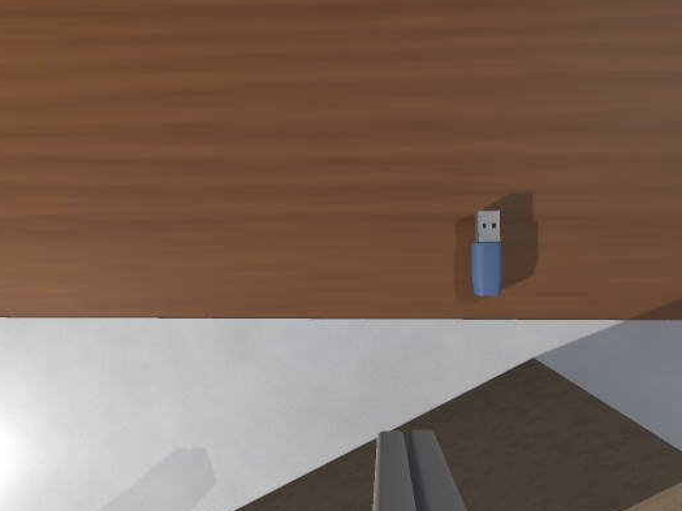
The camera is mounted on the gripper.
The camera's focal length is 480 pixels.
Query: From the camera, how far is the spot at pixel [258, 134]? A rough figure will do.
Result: About 19 centimeters
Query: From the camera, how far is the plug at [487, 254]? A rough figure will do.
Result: About 18 centimeters
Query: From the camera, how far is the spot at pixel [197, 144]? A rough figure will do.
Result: About 19 centimeters
